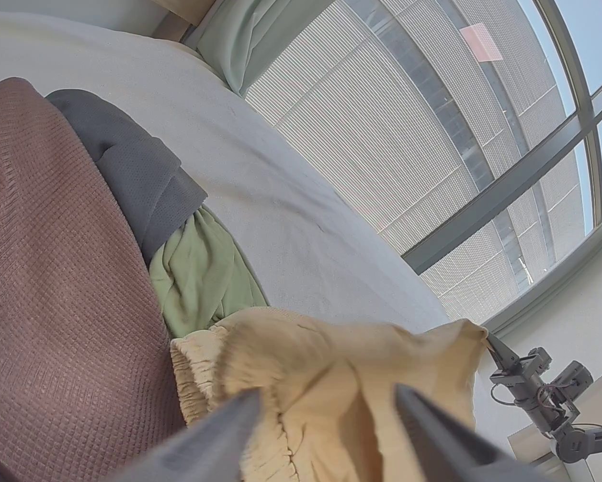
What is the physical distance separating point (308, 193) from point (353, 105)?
66.2cm

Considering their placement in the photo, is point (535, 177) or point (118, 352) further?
point (535, 177)

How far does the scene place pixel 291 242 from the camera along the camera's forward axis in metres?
0.358

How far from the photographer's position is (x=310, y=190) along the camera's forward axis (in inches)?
25.97

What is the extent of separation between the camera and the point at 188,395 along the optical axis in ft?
0.331

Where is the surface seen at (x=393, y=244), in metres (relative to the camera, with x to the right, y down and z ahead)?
(0.564, 0.014, 1.445)

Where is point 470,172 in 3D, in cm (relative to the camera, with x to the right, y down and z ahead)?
(98.0, -42.0, 124.0)

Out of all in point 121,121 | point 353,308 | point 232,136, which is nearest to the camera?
point 121,121

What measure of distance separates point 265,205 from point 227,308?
0.785ft

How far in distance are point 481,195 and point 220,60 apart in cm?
146.8

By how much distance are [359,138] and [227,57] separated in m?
0.672

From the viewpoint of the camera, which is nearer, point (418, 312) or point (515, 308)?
point (418, 312)

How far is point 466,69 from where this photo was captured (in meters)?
0.870

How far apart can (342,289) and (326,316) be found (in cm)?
9.8

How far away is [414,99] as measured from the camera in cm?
99.9

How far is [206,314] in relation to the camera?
139mm

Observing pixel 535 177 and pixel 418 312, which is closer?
pixel 418 312

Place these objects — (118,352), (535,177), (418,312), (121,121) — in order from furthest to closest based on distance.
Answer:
1. (535,177)
2. (418,312)
3. (121,121)
4. (118,352)

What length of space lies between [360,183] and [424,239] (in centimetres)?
54.4

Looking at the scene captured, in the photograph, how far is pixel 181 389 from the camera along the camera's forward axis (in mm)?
103

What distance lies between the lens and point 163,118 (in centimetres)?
29.5

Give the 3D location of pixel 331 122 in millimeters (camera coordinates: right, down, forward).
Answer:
(133, -547, 1080)

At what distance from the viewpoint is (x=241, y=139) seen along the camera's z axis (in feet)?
1.609
